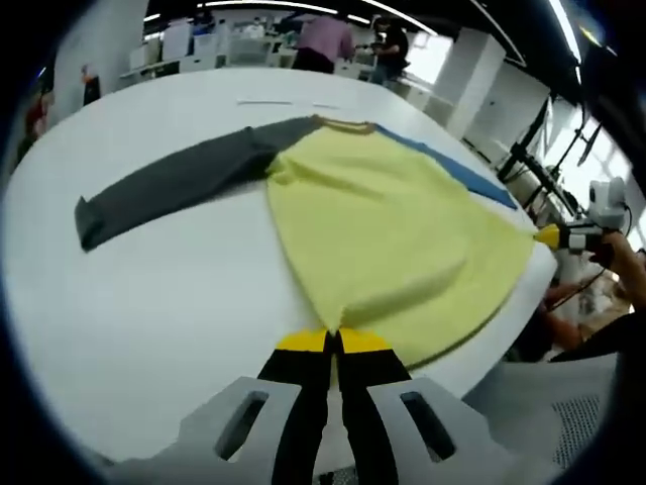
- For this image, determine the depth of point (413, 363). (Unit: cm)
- 13.2 centimetres.
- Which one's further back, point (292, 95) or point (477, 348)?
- Point (292, 95).
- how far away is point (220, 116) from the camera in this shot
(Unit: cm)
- 31.1 centimetres.
